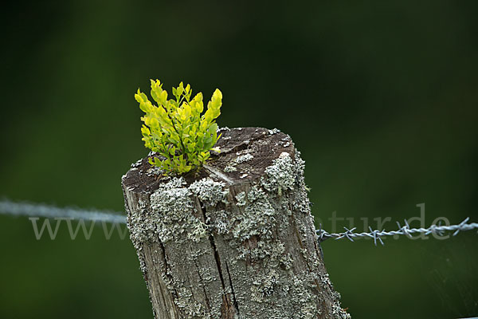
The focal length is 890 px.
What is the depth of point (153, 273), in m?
0.732
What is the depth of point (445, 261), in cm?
83.3
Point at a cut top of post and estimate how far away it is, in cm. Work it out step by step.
Position in the image: (223, 164)
Edge pixels: (123, 183), (293, 143)
Span in pixels = √((293 - 123)² + (183 - 143)²) = 175 px
Real span ≈ 15.1 cm
Distance from the camera = focal length × real span / span in pixels = 890 × 15.1 / 175 = 76.8 cm
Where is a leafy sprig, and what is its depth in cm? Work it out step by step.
Position in the image: (179, 127)
Edge pixels: (158, 80), (190, 170)
Span in pixels = √((190 - 158)² + (170 - 80)²) = 96 px
Real span ≈ 7.9 cm
Distance from the camera = focal length × real span / span in pixels = 890 × 7.9 / 96 = 73.2 cm
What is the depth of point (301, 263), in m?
0.724
